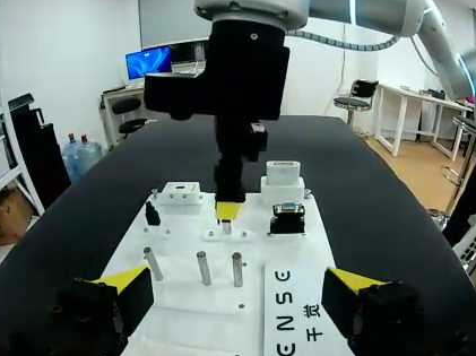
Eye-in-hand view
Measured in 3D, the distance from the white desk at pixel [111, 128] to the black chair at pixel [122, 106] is seven hundred forty-eight millimetres.
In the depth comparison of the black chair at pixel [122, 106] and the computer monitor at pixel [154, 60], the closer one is the black chair.
